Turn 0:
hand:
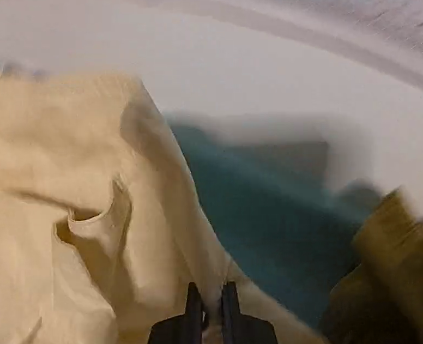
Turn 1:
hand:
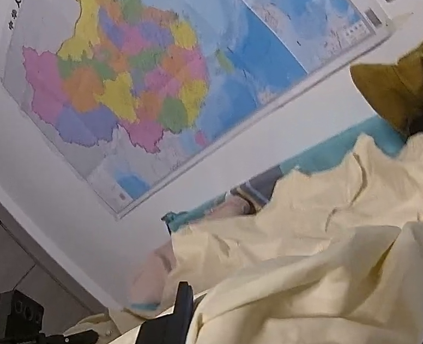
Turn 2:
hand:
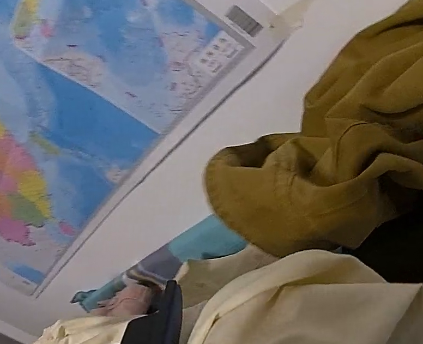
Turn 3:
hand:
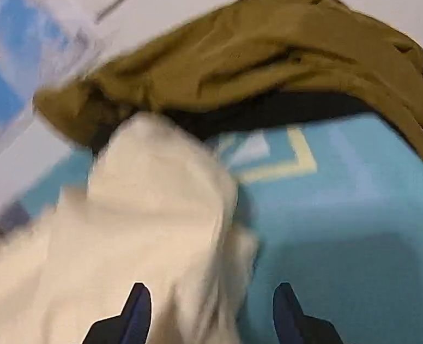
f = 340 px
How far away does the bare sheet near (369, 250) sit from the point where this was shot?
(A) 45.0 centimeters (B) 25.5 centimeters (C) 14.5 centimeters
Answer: C
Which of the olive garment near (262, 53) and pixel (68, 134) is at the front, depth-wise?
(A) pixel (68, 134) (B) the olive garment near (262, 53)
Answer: B
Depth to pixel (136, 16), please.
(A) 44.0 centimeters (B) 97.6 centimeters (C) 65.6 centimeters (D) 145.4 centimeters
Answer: A
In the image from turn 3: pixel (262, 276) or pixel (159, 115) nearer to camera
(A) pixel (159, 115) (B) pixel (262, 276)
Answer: B
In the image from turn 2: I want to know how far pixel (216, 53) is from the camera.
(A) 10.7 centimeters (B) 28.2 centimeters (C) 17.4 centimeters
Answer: B
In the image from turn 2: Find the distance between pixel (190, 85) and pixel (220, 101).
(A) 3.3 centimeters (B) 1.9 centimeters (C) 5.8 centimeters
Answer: A
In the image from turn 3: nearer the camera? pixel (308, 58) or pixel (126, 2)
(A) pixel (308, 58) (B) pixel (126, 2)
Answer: A
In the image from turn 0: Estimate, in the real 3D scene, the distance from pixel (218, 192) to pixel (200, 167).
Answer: 2.0 centimeters.
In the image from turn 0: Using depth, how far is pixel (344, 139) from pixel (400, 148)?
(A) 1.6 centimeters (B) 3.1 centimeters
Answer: B
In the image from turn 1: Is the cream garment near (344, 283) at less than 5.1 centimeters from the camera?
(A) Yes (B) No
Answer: B
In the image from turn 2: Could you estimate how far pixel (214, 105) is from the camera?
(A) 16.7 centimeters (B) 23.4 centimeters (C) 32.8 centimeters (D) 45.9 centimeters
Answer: C
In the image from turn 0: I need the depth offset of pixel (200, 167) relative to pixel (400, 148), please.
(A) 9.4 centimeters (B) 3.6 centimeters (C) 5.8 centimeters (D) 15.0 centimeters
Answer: C
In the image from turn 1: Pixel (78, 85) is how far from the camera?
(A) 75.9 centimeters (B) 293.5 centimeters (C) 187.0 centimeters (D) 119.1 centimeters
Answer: A
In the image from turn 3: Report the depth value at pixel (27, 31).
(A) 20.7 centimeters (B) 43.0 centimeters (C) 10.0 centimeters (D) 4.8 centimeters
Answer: B
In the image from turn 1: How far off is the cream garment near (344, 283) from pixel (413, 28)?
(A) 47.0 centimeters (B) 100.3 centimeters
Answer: A
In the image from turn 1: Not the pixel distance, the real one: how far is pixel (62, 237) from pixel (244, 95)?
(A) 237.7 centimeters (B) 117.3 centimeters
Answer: B
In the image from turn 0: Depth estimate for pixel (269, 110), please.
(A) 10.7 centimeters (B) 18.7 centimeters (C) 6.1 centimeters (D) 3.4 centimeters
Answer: B
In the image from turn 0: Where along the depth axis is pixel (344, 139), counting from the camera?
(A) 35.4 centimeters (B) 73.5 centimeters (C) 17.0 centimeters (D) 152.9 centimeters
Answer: C
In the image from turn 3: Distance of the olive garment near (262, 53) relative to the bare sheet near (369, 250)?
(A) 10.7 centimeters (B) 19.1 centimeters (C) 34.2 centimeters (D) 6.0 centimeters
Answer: B
